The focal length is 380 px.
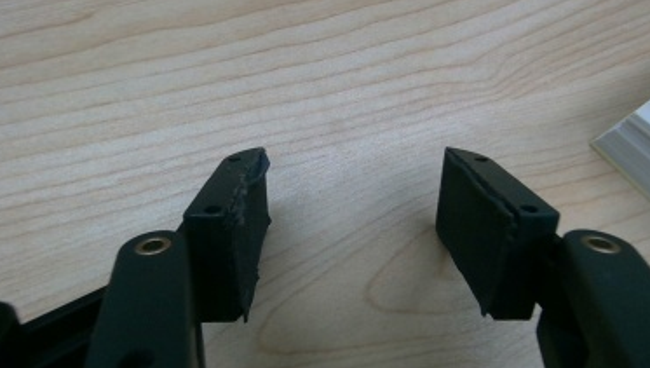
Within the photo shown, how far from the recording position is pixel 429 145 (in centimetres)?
11.8

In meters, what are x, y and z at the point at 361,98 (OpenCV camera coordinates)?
(0.012, -0.028, 0.125)

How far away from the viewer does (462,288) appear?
0.326ft

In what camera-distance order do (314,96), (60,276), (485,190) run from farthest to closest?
1. (314,96)
2. (60,276)
3. (485,190)

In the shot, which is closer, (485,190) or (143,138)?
(485,190)

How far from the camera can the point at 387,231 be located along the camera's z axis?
106 millimetres

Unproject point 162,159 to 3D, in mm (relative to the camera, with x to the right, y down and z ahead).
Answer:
(-48, -7, 113)

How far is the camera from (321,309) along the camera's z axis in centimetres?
9.6

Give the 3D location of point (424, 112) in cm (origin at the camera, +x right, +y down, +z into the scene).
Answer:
(3.3, -2.3, 12.3)

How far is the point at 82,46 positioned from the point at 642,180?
0.187 m

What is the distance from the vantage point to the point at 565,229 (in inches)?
4.23

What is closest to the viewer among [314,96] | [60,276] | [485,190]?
[485,190]

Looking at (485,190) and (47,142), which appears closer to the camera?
(485,190)

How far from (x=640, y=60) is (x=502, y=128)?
0.066m

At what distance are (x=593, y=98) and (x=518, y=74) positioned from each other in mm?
26

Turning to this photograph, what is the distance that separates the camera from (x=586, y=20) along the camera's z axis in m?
0.145

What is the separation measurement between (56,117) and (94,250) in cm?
4.8

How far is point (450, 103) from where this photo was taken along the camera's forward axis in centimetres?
12.5

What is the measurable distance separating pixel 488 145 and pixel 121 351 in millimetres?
111

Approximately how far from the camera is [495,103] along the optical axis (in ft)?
0.413

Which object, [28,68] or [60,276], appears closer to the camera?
[60,276]

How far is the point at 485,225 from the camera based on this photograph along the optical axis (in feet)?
0.244

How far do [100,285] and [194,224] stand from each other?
5.1cm
